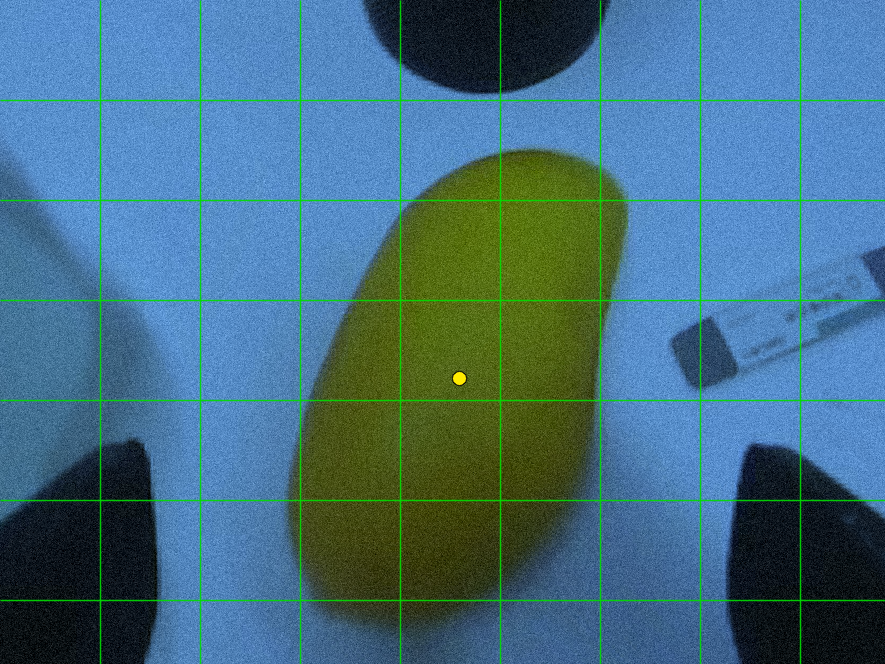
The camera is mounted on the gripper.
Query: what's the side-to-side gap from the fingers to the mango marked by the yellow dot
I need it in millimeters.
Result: 6 mm right
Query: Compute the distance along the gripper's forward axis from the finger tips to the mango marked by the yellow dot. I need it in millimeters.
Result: Around 98 mm
